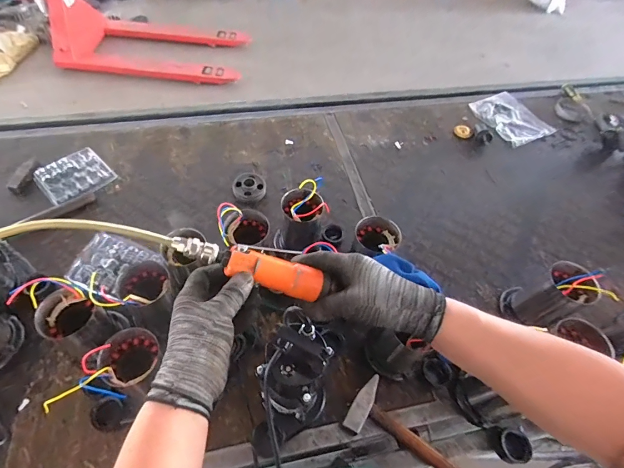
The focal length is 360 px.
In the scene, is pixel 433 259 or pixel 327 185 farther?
pixel 327 185

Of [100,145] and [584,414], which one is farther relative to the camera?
[100,145]

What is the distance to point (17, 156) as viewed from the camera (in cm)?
98.2

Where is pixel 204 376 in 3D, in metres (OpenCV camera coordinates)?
(-0.099, 0.130, 0.321)

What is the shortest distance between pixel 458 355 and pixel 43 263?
2.836 ft

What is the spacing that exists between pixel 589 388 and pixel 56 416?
809 mm

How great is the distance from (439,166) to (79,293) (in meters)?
1.02

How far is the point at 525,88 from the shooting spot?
1411 mm

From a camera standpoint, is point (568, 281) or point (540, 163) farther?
point (540, 163)

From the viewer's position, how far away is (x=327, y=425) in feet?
2.21

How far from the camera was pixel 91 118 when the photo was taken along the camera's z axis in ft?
3.67

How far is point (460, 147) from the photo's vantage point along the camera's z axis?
119.7cm

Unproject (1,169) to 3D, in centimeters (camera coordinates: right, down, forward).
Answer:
(-87.8, -18.3, 95.7)

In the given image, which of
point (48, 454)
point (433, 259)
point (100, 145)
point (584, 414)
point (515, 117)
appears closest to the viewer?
point (584, 414)

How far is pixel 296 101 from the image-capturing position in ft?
4.22

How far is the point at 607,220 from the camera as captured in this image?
1.05 m

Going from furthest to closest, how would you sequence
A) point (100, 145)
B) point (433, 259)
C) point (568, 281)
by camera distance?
point (100, 145) → point (433, 259) → point (568, 281)

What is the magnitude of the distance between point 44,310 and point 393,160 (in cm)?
95.7

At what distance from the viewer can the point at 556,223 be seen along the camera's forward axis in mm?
1015

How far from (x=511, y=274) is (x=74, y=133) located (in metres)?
1.27

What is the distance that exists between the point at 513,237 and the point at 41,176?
1.27 metres

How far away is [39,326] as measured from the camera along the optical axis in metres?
0.57

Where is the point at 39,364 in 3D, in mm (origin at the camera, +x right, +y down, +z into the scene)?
(-537, 256, 671)
